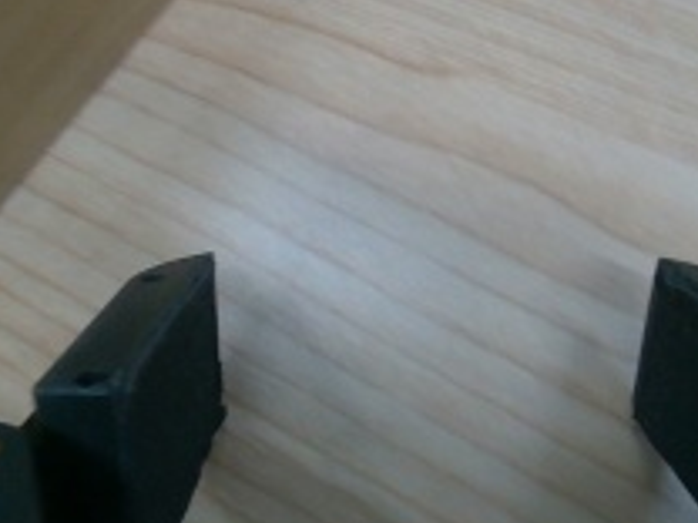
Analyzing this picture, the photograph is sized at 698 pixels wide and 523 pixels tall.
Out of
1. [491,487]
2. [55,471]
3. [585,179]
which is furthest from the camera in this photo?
[585,179]

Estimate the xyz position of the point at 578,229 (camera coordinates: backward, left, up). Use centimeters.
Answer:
(-11.9, -3.8, 0.5)

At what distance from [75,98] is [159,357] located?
0.072 meters

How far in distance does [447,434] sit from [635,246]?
44mm

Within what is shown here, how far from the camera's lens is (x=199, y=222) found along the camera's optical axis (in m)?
0.119

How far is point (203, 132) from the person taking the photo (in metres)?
0.127

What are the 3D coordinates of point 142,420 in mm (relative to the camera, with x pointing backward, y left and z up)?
(-66, 19, -15)

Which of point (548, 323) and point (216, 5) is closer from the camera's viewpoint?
point (548, 323)

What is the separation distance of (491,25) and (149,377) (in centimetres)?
10.0

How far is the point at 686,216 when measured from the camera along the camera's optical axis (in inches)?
4.73

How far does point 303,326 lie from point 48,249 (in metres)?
0.043

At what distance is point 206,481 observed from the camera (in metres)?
0.101

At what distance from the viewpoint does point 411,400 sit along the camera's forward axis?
0.106m

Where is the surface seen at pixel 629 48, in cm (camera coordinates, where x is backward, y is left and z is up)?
(-13.6, -5.2, 4.0)

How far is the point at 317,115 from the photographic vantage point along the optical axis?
5.07 inches

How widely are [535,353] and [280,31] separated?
7.5cm

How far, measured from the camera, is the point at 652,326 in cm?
8.7

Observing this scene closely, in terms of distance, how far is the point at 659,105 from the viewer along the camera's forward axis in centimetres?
13.0

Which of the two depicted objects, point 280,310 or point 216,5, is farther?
point 216,5

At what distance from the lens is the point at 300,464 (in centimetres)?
10.2

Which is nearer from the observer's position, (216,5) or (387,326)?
(387,326)

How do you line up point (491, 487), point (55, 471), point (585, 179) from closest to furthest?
point (55, 471)
point (491, 487)
point (585, 179)

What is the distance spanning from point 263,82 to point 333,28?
1.8cm
